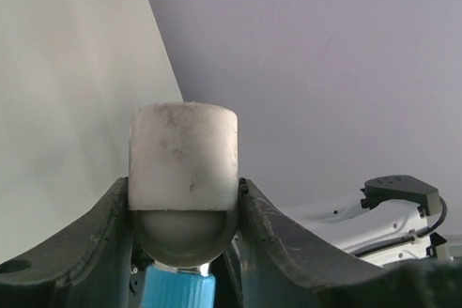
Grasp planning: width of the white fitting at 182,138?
Somewhere near 1.4 inches.
